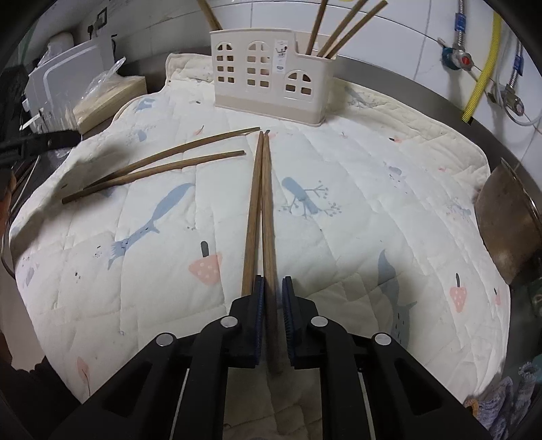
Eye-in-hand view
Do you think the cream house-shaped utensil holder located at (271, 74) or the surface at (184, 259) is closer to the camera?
The surface at (184, 259)

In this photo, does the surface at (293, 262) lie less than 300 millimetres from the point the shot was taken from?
Yes

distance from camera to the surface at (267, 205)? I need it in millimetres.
164 millimetres

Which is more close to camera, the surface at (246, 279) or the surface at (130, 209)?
The surface at (246, 279)

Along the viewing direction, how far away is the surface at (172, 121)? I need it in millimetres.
274 millimetres

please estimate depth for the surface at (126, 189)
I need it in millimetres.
176 millimetres

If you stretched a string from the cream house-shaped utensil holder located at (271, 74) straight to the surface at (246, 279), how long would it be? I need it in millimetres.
267 millimetres

